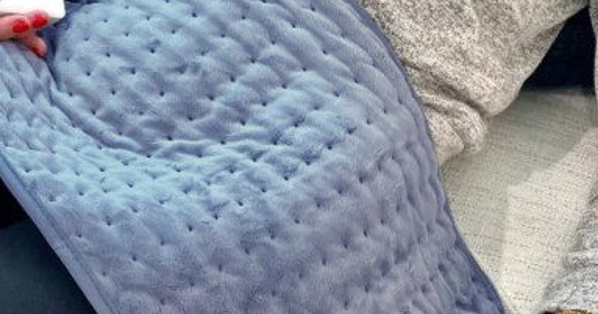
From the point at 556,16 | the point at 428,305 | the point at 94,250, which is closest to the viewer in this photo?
the point at 94,250

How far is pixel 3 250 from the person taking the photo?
0.71 m

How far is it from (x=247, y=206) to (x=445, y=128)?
275 mm

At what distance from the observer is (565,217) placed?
104 cm

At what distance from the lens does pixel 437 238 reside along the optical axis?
2.84 feet

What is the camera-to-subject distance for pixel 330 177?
0.77 metres

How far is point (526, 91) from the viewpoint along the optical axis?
3.92 feet

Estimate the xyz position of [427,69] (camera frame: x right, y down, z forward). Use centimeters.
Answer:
(11, -7, 93)

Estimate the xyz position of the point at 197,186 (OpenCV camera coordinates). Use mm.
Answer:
(-70, 20, 739)

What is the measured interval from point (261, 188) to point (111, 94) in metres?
0.15

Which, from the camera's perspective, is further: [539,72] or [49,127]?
[539,72]

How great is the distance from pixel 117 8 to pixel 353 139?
8.9 inches

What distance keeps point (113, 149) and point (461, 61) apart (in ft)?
1.07

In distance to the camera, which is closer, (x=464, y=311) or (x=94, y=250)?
(x=94, y=250)

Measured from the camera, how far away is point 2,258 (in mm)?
699

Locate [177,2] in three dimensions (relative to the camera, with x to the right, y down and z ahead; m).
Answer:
(-0.10, -0.12, 0.85)

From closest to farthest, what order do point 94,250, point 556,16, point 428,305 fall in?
1. point 94,250
2. point 428,305
3. point 556,16

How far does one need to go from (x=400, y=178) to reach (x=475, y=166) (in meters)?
0.29

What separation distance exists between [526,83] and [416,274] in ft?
1.40

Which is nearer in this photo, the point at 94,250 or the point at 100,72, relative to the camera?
the point at 94,250

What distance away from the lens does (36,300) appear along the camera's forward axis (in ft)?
2.22

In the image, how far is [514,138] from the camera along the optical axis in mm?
1134

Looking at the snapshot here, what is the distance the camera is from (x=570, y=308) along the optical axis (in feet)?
2.72
